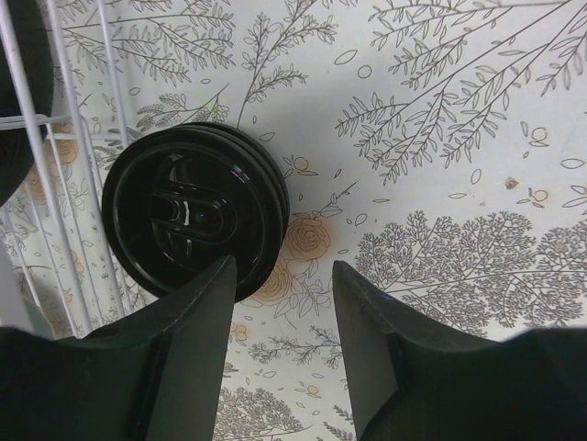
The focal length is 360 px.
Query: Looking at this photo, is pixel <367, 363> farther from the camera than pixel <272, 50>?
Result: No
Query: Tell me: pixel <515, 141> or pixel <337, 270>, which is nearer the camera?
Result: pixel <337, 270>
Query: I'd like the distance from the camera to pixel <359, 18>. Report lengths in inches. Round it. Leave out the unit.
Result: 6
Query: Compute the depth of pixel <346, 252> in camera coordinates. Report lengths in inches. Round it. Leave out the unit.
Result: 8
Query: what is distance of pixel <578, 280> to the camera
Report lengths in inches. Round it. Leave out the unit.
Result: 7
Query: Straight-line distance, pixel <359, 18> to pixel <515, 141> in inches? Round it. Leave out the unit.
Result: 4
